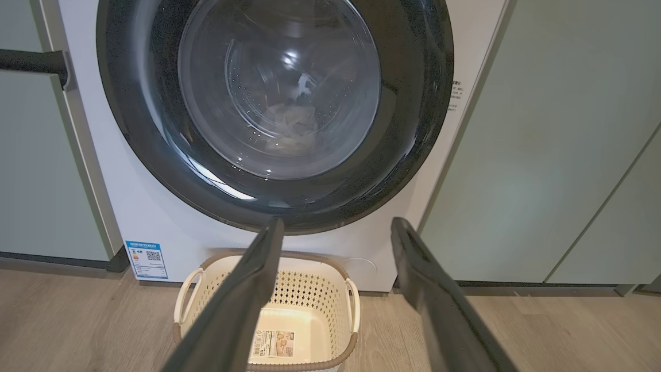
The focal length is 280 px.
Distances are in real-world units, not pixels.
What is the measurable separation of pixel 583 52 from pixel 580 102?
0.283 ft

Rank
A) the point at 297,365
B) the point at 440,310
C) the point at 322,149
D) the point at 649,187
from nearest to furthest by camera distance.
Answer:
the point at 440,310 < the point at 297,365 < the point at 322,149 < the point at 649,187

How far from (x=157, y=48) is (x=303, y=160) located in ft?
0.852

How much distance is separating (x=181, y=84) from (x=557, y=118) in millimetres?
616

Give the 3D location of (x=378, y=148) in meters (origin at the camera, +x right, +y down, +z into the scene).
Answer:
(0.075, -0.059, 0.439)

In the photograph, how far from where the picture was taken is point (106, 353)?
0.525m

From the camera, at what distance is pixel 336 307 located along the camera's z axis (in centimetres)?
58.0

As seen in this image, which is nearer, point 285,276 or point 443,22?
point 443,22

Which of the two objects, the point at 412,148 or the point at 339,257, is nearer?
the point at 412,148

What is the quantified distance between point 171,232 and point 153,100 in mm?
268

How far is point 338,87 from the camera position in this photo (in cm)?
42.9

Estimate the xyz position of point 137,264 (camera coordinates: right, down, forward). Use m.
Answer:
(-0.413, 0.168, 0.603)

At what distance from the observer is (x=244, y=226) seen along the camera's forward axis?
502 mm

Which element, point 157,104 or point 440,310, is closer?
point 440,310

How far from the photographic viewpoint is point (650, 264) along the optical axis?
0.726 m

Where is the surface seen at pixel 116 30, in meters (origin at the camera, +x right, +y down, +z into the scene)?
(-0.267, -0.194, 0.342)

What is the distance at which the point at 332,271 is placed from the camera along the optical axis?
0.583 metres

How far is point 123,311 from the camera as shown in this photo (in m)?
0.601

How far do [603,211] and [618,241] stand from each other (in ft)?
0.476

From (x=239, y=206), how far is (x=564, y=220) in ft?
2.280

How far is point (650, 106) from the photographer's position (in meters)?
0.463

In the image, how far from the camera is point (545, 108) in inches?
17.76

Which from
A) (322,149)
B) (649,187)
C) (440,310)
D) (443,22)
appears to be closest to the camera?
(440,310)
